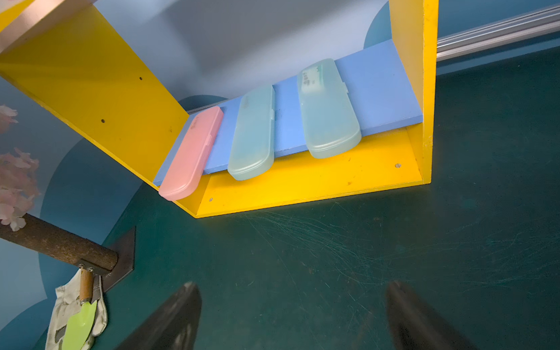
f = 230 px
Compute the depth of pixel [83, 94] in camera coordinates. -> It's about 38.0 centimetres away.
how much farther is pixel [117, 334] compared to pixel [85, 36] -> 8.3 centimetres, approximately.
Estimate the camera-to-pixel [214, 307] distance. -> Close to 41.6 centimetres.
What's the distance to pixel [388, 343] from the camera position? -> Approximately 28.4 centimetres.
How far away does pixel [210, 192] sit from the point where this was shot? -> 59.5 centimetres, roughly.
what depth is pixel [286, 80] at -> Close to 47.9 centimetres.
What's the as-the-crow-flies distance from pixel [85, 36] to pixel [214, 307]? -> Estimated: 49.1 centimetres.
